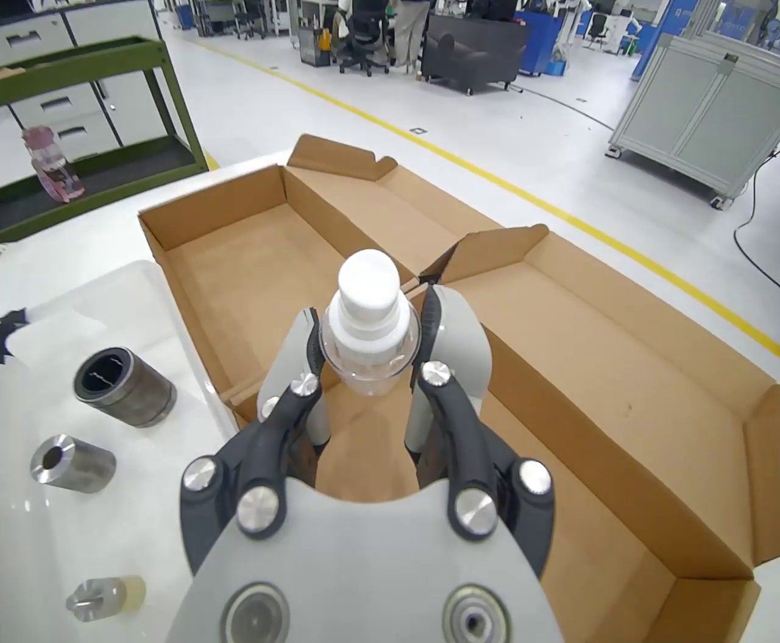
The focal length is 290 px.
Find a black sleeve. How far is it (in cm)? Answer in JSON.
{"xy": [124, 387], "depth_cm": 22.6}
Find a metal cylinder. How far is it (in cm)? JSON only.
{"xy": [72, 464], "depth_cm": 20.7}
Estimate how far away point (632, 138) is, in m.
1.752
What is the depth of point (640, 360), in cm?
30.1
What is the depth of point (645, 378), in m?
0.274
